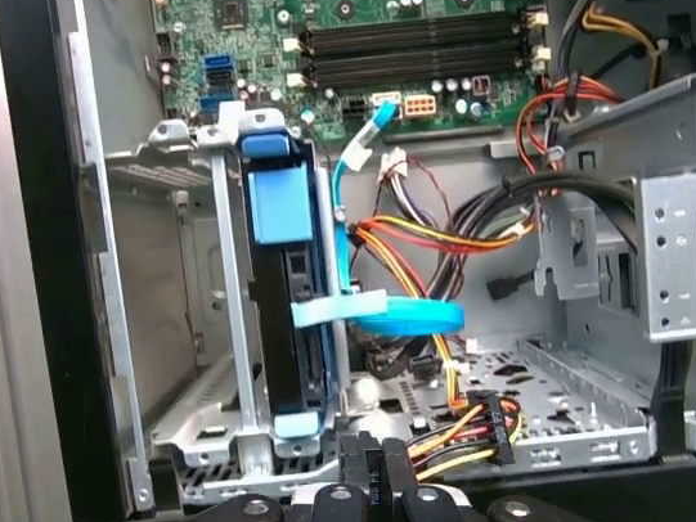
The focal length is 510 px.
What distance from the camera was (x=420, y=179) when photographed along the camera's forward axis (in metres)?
0.342

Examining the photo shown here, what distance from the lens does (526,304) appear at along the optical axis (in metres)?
0.353

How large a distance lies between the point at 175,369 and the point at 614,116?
10.46 inches

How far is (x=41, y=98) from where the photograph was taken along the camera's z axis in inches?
6.58

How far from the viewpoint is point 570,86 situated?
0.945 ft

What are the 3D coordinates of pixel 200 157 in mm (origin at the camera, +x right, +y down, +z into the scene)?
(-66, -46, 226)

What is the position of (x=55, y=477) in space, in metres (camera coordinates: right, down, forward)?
(-0.211, 0.157, 0.359)

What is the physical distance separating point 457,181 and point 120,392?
24.7 cm

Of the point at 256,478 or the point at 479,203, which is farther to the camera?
the point at 479,203

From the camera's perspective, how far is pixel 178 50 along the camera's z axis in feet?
1.050

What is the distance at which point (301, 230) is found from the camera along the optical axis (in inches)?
7.45

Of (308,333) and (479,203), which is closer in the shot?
(308,333)

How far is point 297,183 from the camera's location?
188 mm

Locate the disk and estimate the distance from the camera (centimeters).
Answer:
(283, 296), 19.4 centimeters

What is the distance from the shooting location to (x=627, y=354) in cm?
27.1

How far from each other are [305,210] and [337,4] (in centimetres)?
19.5

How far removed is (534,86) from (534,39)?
31mm

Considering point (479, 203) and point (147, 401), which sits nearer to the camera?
point (147, 401)
